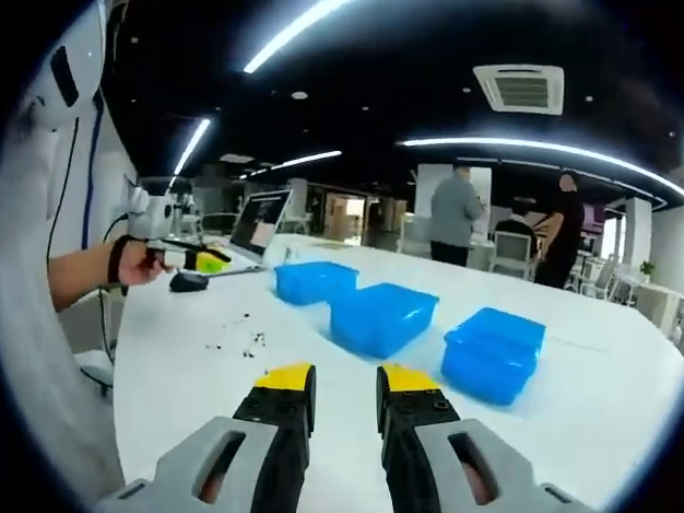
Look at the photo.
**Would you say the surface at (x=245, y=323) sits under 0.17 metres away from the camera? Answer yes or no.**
No

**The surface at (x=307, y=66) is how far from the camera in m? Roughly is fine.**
1.97 metres

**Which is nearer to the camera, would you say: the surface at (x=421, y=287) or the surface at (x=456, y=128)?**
The surface at (x=421, y=287)

